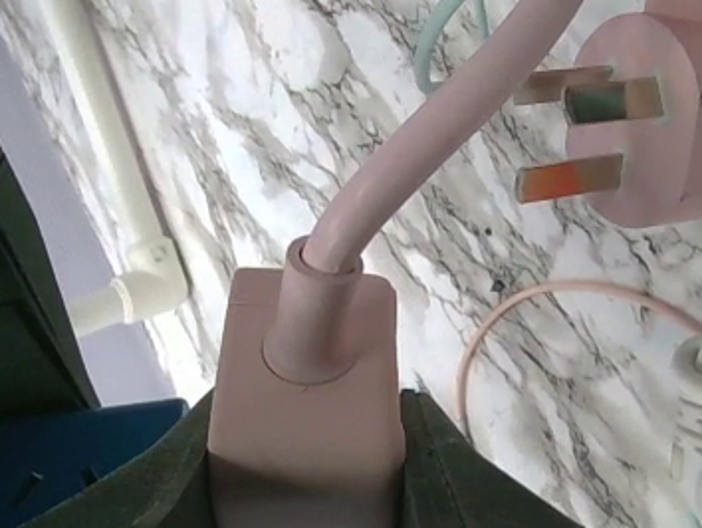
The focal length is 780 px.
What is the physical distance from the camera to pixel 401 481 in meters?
0.109

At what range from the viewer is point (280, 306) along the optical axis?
10.8 cm

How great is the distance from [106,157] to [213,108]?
13.0 cm

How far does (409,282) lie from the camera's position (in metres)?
0.349

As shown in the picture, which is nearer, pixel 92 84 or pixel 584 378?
pixel 584 378

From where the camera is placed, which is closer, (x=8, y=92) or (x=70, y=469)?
(x=70, y=469)

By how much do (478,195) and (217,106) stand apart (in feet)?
0.669

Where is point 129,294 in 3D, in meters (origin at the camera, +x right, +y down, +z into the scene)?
(-0.147, 0.021, 0.520)

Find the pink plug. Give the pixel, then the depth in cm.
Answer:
(697, 122), 14.9 cm

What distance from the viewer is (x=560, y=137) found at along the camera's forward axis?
0.857ft

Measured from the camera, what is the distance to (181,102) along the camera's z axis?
0.482m

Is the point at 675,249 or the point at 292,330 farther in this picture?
the point at 675,249

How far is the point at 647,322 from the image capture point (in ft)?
0.831

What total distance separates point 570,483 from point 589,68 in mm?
191

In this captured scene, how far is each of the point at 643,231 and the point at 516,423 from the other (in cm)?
10.8

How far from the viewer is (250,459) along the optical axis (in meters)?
0.106

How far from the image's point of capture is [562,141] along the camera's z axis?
260 mm

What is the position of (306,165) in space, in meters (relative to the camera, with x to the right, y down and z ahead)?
(-0.022, -0.048, 0.391)
